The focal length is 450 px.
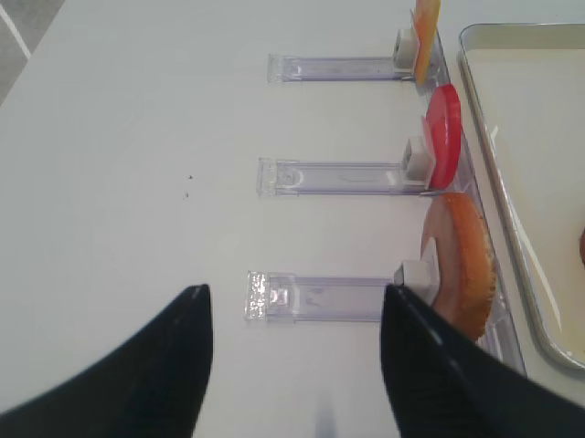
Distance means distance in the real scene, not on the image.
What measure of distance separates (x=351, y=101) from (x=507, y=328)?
262mm

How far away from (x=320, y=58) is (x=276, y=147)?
0.460 feet

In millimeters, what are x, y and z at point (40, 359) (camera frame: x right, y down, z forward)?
(-186, 119, 331)

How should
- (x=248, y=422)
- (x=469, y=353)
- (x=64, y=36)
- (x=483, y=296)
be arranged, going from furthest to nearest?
(x=64, y=36) > (x=248, y=422) > (x=483, y=296) > (x=469, y=353)

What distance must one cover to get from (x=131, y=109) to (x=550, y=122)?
415 mm

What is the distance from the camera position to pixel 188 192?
1.342 ft

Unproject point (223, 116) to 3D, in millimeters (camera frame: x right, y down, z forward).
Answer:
(-73, -86, 466)

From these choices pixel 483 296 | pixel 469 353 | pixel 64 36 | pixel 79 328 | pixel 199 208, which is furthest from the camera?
pixel 64 36

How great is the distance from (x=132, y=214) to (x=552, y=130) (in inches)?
15.21

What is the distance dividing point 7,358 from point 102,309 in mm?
73

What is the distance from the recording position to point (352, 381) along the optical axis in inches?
11.89

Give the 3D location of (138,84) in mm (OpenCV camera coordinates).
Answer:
(-173, -128, 503)

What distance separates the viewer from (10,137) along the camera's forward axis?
46.4 centimetres

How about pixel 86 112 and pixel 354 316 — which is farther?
pixel 86 112

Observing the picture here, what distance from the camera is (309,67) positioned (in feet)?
1.65

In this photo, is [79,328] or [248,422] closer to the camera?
[248,422]

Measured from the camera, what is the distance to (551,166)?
1.265 feet

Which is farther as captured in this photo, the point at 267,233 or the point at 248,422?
the point at 267,233

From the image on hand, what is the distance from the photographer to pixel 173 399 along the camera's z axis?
3.41 inches

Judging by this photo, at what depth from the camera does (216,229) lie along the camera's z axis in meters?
0.38

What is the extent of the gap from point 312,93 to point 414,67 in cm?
10.7

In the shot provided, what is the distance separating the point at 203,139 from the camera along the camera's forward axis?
17.64 inches

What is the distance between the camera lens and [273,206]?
39.3 centimetres
